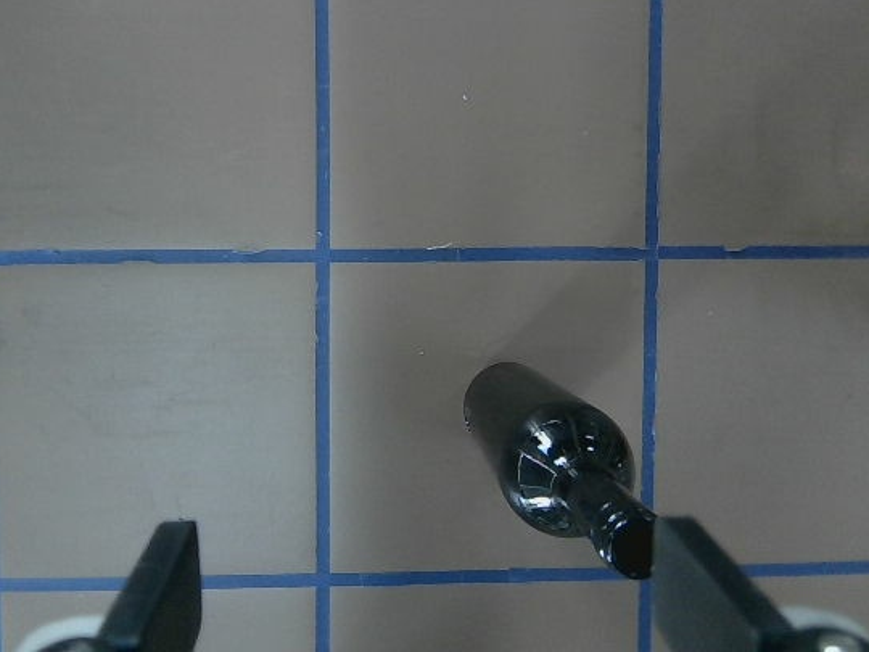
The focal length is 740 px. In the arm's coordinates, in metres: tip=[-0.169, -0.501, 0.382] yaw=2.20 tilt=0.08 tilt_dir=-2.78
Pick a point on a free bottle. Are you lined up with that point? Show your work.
Free bottle: at (552, 469)
Spot straight below the gripper: (369, 333)
Error right in the picture: about 0.087 m
Error up in the picture: about -0.049 m
Picture right, in the arm's axes = (cos(yaw), sin(yaw)) = (cos(2.20), sin(2.20)) = (-0.589, 0.808)
Picture up, in the arm's axes = (-sin(yaw), cos(yaw)) = (-0.808, -0.589)
Move = error right * picture right + error up * picture up = 0.087 * (-0.589, 0.808) + (-0.049) * (-0.808, -0.589) = (-0.012, 0.099) m
New position = tip + move = (-0.169, -0.501) + (-0.012, 0.099) = (-0.181, -0.402) m
Length of the move = sqrt((-0.012)^2 + 0.099^2) = 0.100 m
Lined up (within 0.02 m)? 0.100 >= 0.02, so no
